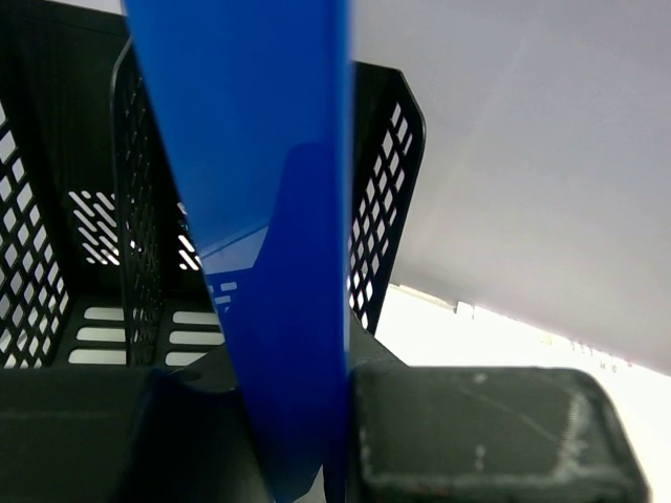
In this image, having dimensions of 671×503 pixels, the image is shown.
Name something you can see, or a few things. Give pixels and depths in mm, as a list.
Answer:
- folder [252,157]: 43 mm

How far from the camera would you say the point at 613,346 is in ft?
1.72

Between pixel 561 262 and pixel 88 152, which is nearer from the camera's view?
pixel 88 152

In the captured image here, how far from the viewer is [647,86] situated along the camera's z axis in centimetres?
33.7

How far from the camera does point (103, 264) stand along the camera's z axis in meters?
0.38

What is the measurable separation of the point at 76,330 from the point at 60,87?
0.734 feet

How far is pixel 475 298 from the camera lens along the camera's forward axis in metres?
0.54

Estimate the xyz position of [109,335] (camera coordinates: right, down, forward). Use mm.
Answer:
(-206, 76, 386)

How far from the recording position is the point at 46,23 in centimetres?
23.4

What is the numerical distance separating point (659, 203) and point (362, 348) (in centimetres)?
44.3

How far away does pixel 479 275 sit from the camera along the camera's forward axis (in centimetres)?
51.1

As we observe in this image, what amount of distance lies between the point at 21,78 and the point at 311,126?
294 mm

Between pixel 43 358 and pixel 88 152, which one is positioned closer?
pixel 88 152

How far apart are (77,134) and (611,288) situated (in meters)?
0.55

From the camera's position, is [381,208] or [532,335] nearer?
[381,208]

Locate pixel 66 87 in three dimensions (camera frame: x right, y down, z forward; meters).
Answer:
(-0.167, -0.108, 0.260)

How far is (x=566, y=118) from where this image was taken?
0.37 m

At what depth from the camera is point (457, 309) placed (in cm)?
52.9
